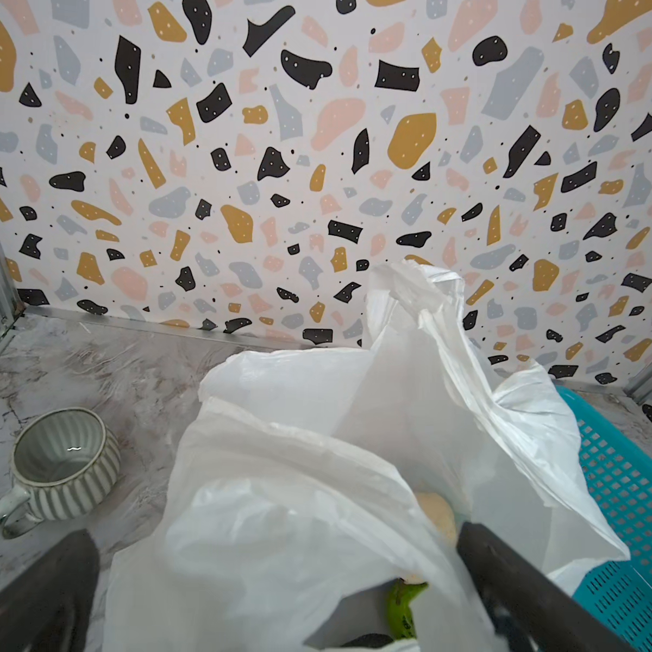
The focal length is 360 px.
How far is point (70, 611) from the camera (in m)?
0.081
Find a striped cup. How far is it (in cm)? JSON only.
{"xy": [66, 451], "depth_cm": 41.7}
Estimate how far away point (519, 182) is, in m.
0.503
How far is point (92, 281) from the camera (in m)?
0.597
